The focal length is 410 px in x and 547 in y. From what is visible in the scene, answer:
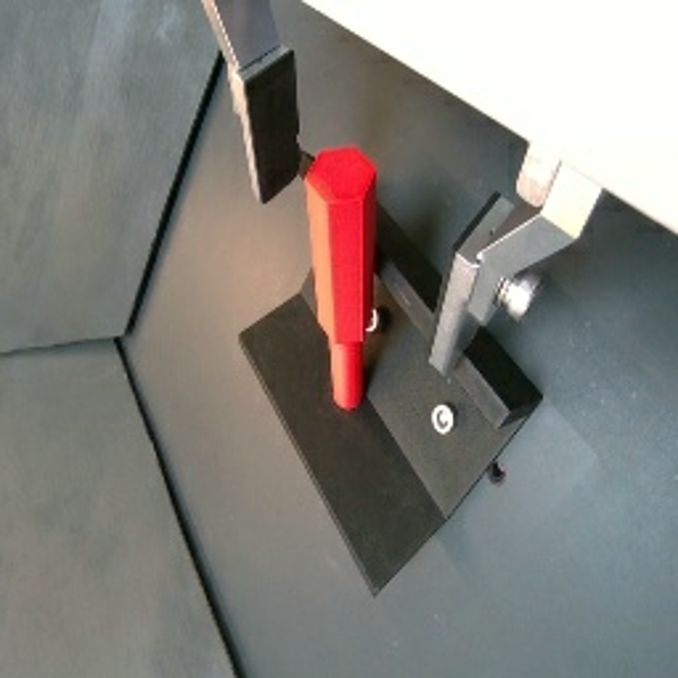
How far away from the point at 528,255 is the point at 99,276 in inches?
13.94

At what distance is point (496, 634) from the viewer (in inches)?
6.93

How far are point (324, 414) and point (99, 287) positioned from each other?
10.09 inches

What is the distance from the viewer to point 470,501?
0.604ft

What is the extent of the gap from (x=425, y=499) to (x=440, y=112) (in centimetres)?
13.5

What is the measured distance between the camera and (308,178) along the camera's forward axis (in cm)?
13.0

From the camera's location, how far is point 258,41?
0.126 metres

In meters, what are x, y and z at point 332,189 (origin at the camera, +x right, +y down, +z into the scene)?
(0.000, -0.034, 0.126)

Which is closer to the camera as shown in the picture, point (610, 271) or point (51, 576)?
point (610, 271)

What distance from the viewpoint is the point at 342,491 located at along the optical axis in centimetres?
18.8

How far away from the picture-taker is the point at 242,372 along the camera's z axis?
0.281 metres

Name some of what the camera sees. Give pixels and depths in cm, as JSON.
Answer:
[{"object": "fixture", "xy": [398, 454], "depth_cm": 19.7}]

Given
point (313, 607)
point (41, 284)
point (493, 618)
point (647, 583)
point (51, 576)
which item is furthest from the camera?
point (41, 284)

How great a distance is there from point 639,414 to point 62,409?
40.7 cm

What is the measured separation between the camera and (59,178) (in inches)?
12.80

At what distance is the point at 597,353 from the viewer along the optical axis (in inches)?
6.09

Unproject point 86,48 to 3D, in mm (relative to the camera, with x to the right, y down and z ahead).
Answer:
(-175, -155, 292)

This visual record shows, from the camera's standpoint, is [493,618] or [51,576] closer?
[493,618]
